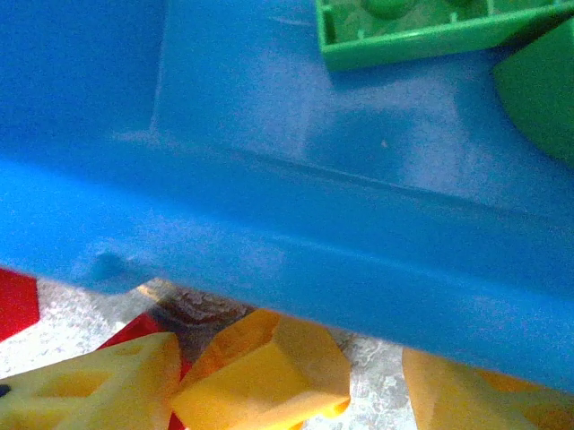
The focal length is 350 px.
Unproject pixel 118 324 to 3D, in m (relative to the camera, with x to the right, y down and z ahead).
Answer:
(-0.057, 0.037, 0.116)

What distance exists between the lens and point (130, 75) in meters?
0.086

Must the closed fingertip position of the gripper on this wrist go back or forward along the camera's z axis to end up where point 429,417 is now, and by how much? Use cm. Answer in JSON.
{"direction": "back", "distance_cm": 1.8}

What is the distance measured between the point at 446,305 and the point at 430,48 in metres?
0.057

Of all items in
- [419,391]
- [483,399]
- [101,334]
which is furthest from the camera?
[101,334]

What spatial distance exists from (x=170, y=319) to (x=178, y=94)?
6.9cm

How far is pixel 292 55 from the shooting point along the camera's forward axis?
87 millimetres

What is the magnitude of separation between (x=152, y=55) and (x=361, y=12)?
0.054 m

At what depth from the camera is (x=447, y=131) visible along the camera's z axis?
84 mm

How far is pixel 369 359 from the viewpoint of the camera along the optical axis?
0.103 meters

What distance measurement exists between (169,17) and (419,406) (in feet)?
0.377

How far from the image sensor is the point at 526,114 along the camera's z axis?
75mm

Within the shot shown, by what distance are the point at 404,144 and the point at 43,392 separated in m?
0.092

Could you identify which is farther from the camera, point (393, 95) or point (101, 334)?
point (101, 334)

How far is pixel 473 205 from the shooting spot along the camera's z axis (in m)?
0.085

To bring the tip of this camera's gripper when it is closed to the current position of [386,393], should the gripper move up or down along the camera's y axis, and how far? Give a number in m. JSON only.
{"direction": "down", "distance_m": 0.018}

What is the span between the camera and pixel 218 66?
91 millimetres

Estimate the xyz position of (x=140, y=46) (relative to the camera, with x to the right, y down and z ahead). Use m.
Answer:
(-0.037, -0.042, 0.086)

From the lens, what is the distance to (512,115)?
3.14 inches

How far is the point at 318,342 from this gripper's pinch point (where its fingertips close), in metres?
0.007

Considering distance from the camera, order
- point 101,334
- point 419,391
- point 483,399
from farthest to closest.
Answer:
point 101,334
point 419,391
point 483,399

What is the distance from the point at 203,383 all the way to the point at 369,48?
0.080 metres

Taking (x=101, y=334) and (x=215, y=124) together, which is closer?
(x=215, y=124)

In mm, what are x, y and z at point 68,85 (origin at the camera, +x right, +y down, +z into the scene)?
(-46, -27, 72)

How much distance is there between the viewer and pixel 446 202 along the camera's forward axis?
8.5 cm

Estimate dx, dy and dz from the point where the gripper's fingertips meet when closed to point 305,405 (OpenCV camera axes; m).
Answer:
(0.003, 0.007, -0.016)

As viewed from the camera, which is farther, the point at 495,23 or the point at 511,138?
the point at 511,138
